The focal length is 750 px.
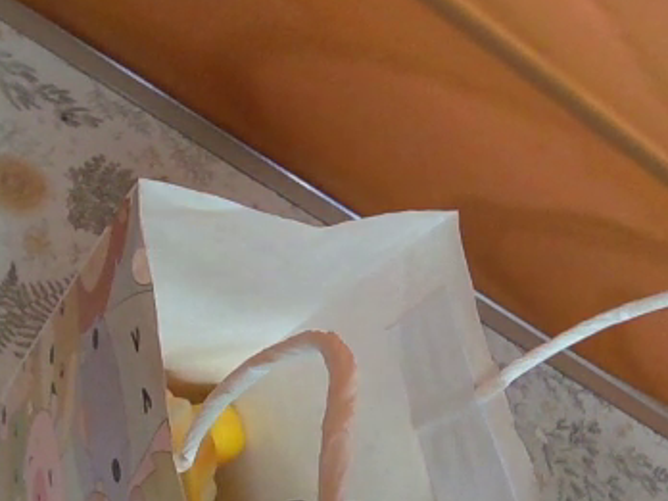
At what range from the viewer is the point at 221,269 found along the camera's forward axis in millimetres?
232

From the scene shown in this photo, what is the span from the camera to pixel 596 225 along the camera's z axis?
0.604m

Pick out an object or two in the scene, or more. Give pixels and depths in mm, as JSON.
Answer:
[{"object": "wooden back wall", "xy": [461, 12], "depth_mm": 490}]

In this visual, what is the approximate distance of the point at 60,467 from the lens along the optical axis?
9.06 inches

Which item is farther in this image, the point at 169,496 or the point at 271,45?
the point at 271,45

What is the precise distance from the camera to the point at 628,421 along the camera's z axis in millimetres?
689

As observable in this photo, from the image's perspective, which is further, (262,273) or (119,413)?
(262,273)

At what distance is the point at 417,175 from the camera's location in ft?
1.967

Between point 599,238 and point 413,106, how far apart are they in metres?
0.194

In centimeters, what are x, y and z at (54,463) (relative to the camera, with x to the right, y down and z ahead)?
(-9.1, 6.9, 23.8)

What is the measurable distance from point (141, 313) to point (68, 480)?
84 millimetres

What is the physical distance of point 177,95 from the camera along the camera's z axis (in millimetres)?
585

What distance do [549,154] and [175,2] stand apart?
0.953ft

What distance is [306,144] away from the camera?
1.965 ft

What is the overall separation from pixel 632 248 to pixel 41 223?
17.75 inches

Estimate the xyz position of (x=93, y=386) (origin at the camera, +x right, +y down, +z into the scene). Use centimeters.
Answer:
(-6.6, 3.7, 20.2)

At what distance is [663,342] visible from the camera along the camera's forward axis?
0.694 metres

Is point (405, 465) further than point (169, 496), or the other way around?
point (405, 465)
